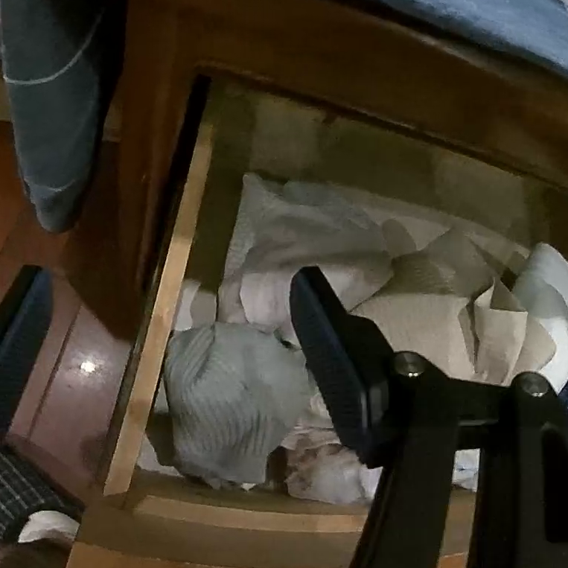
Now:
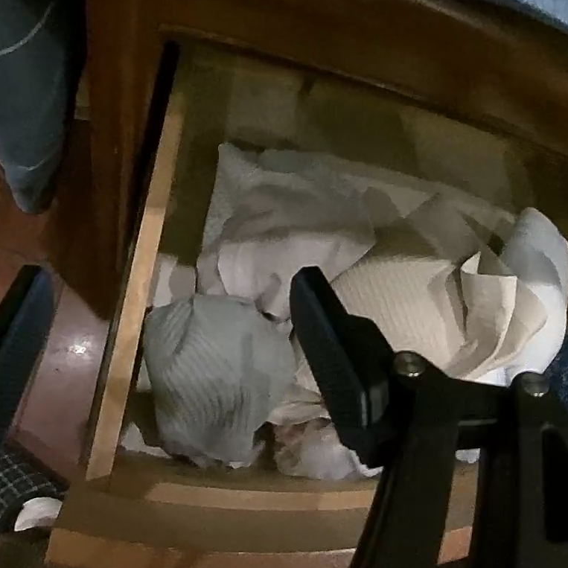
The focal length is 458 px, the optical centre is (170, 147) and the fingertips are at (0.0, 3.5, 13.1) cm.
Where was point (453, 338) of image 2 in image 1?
[464, 369]
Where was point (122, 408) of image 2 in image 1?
[142, 429]
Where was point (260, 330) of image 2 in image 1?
[279, 357]
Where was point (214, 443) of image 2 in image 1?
[229, 465]
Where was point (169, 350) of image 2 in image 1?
[190, 374]
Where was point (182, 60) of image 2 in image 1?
[213, 93]
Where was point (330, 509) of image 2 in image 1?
[339, 531]
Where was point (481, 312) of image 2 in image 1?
[491, 344]
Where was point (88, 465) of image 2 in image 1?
[106, 482]
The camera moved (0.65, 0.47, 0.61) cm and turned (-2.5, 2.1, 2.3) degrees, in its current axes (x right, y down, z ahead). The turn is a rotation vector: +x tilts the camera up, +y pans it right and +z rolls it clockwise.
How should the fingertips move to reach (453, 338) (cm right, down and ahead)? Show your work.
Same point in image 1: (464, 369)
Lens distortion: too large to triangulate
Depth by eye ≈ 17.7 cm
Right of the camera ≈ 13.8 cm
Down from the camera ≈ 9.3 cm
Offset = (right, down, depth) - fingertips = (13.8, 9.3, 17.7) - (0.0, 3.5, 13.1) = (13.8, 5.8, 4.6) cm
Between the fingers? no
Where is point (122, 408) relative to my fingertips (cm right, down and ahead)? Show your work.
Same point in image 1: (142, 429)
Lens distortion: too large to triangulate
Depth by eye ≈ 17.0 cm
Right of the camera ≈ -2.0 cm
Down from the camera ≈ 11.0 cm
Offset = (right, down, depth) - fingertips = (-2.0, 11.0, 17.0) - (0.0, 3.5, 13.1) = (-2.0, 7.5, 3.9) cm
Between the fingers? no
